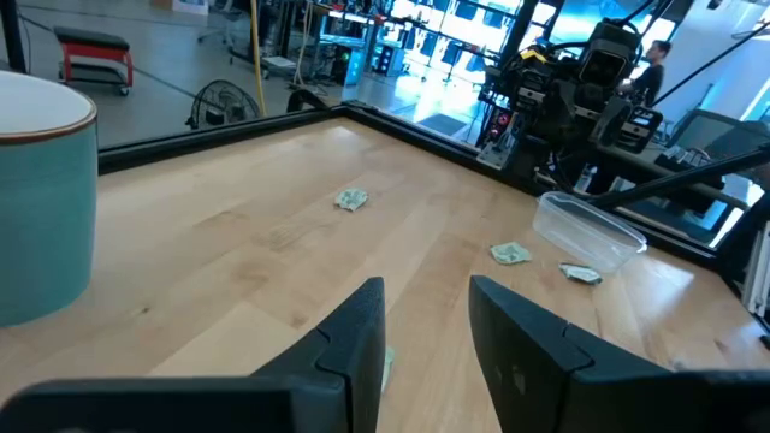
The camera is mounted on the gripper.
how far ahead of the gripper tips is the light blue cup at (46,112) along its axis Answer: around 10.8 cm
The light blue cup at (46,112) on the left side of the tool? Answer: yes
